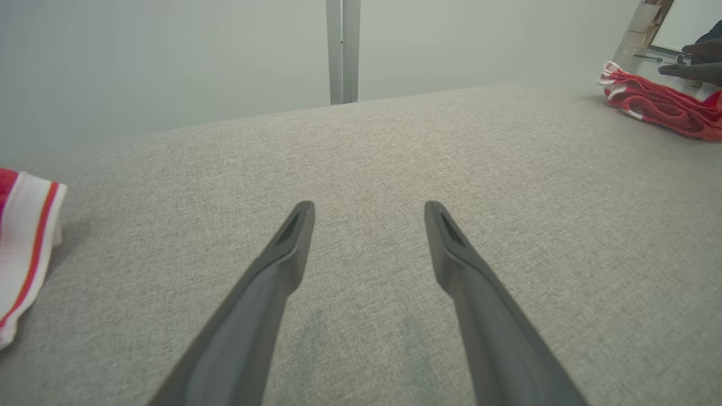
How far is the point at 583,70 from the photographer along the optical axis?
39.42 inches

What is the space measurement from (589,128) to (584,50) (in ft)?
3.000

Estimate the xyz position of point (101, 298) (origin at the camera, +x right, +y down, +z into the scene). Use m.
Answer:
(-0.136, 0.054, 0.139)

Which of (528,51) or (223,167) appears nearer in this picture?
(223,167)

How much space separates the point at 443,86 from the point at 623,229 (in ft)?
2.262

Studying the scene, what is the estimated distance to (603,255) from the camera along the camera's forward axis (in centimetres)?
17.4

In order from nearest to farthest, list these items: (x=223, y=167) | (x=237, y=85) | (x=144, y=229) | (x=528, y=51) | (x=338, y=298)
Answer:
(x=338, y=298), (x=144, y=229), (x=223, y=167), (x=237, y=85), (x=528, y=51)

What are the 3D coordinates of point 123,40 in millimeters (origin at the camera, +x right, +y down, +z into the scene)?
(-400, -261, 448)

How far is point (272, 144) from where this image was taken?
265 millimetres

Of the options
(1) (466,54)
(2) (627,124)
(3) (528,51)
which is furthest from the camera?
(3) (528,51)

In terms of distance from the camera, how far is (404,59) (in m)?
0.693

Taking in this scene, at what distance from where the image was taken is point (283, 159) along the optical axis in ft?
0.800

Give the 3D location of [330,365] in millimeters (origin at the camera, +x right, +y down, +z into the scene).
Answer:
(-13, 76, 122)

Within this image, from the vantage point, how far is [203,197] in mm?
201

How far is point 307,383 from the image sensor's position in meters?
0.116

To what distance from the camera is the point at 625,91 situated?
366mm

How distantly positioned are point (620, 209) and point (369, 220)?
7.77 inches

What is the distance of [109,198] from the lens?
0.199 metres

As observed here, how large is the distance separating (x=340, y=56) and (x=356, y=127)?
40.5cm

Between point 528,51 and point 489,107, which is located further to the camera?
point 528,51

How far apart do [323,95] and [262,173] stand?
48.6cm

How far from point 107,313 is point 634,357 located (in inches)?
10.50

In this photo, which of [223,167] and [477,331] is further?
[223,167]
